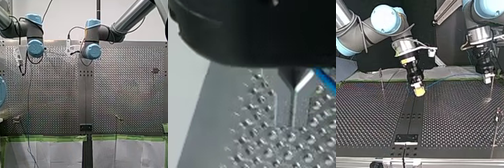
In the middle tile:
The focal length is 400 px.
Say the depth of point (272, 106). I need it in millimetres. 430
How far is point (335, 132) from point (272, 106) in millimetres? 72
Now find how far point (316, 124) is from point (264, 137). I need it in millimetres. 55
point (316, 124) further than 1000mm from cam
(Y/N) N
how far is point (247, 109) from point (224, 113) in real life
I need it in millimetres. 25
Point (335, 132) is how far from the camera in millimetres? 402
Estimate depth: point (247, 109). I need it in millimetres. 434
